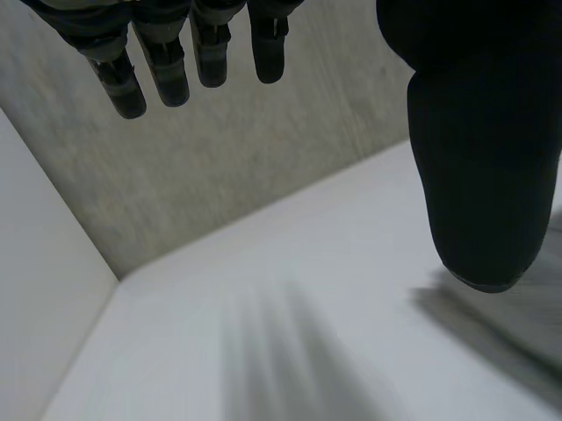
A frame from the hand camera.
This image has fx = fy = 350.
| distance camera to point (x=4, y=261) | 17.1in |
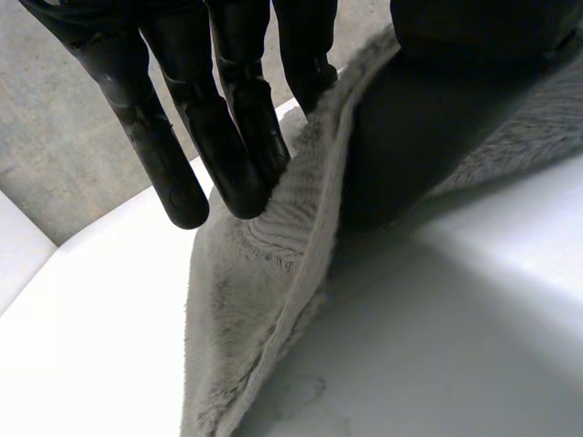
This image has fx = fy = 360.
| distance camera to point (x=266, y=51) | 23.7in |
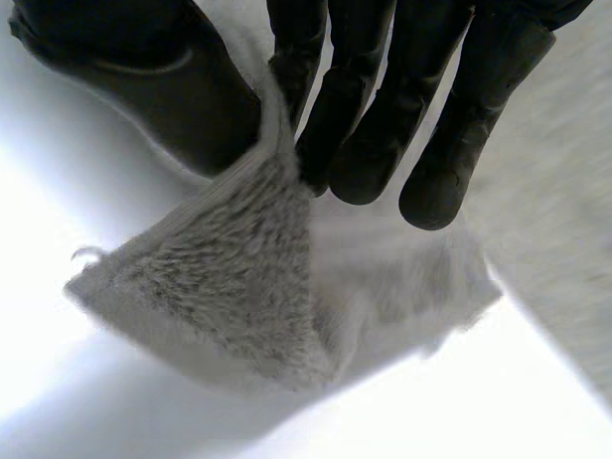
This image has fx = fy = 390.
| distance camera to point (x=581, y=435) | 15.4in |
